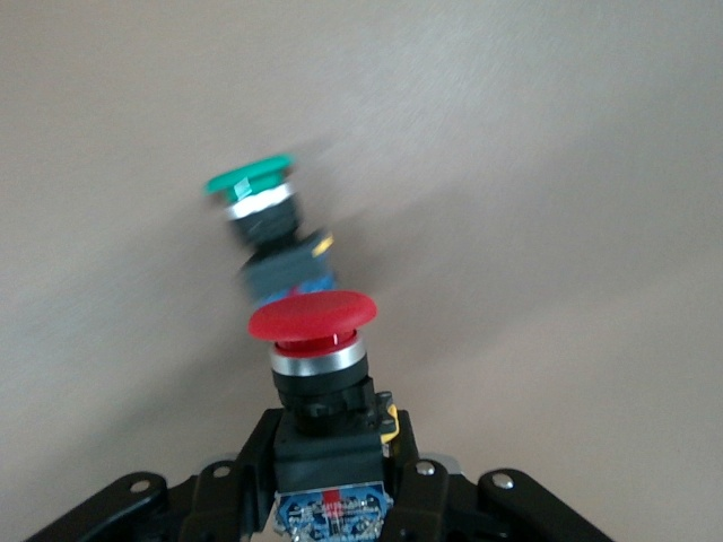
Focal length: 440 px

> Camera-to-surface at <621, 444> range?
~24 centimetres
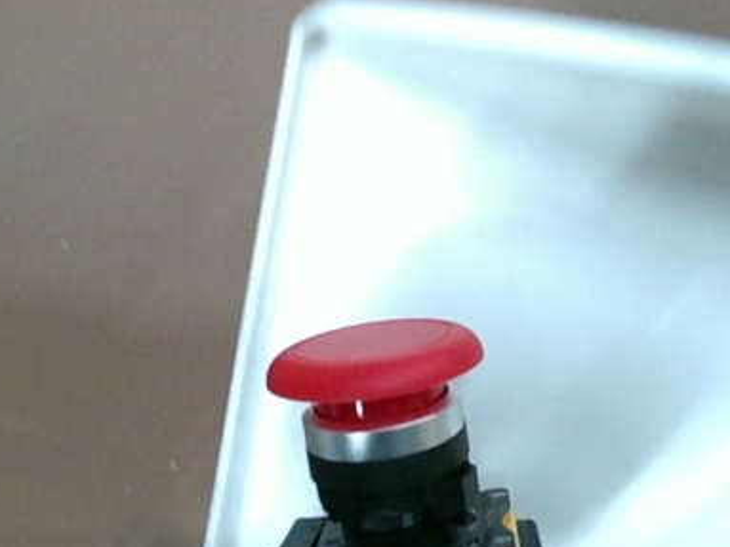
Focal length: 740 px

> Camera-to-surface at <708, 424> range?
~24 centimetres
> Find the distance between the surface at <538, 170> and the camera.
~25 centimetres
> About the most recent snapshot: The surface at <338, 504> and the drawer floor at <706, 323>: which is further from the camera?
the drawer floor at <706, 323>
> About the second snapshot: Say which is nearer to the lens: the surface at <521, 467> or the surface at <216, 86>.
the surface at <521, 467>
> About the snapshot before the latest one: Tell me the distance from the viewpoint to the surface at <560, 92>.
~20 centimetres
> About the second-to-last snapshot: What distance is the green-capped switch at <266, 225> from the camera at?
~17 centimetres
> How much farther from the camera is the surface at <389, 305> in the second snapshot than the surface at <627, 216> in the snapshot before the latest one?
6 centimetres
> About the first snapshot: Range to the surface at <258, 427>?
~15 centimetres
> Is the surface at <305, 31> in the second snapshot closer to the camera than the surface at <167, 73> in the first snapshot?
nope
